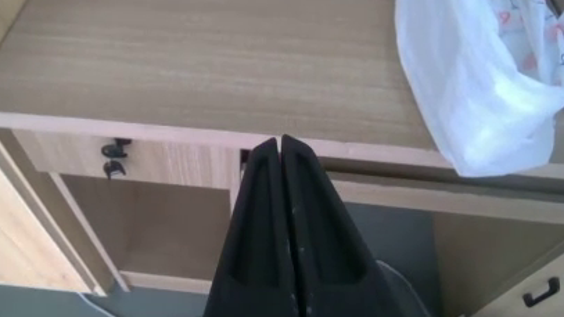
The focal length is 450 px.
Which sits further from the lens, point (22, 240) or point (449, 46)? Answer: The more distant is point (22, 240).
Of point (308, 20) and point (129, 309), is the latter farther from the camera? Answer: Yes.
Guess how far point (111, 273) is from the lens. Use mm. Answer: It's 1042 millimetres away.
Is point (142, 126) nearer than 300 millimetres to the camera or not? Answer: No.
